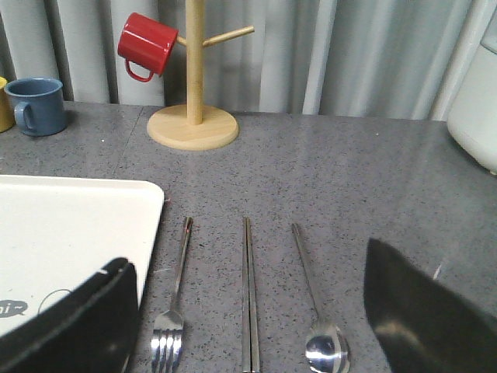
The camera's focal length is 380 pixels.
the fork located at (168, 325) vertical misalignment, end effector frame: down by 159 mm
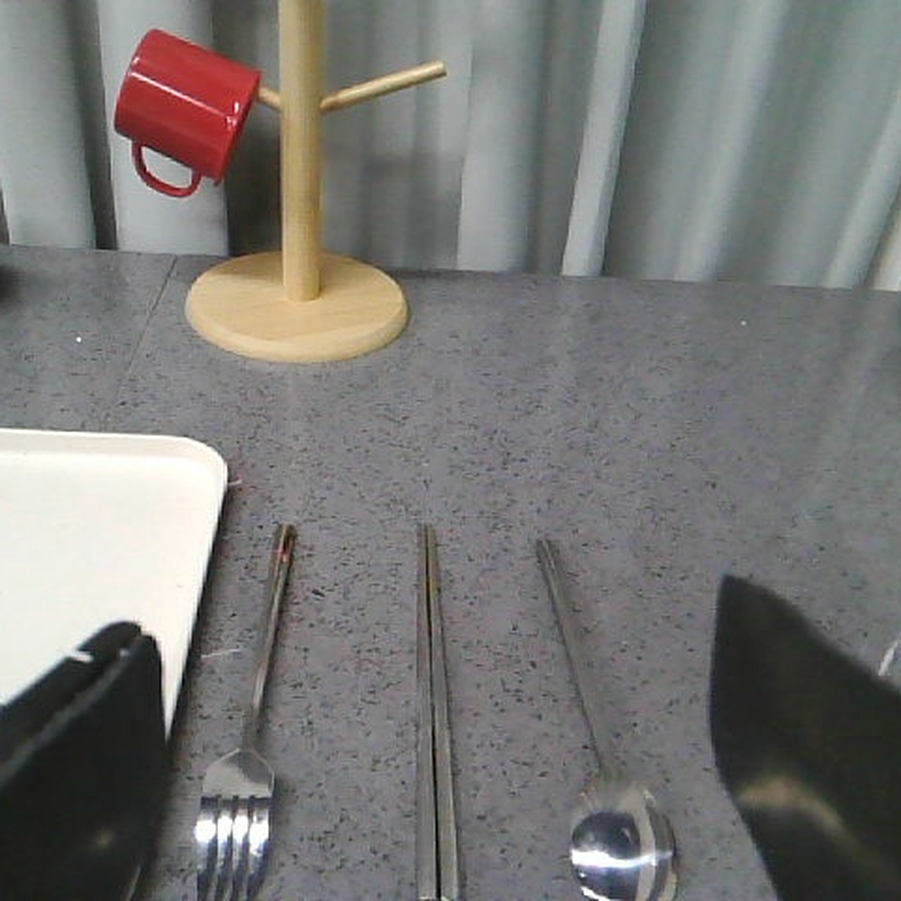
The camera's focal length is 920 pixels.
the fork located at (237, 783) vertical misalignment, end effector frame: down by 158 mm
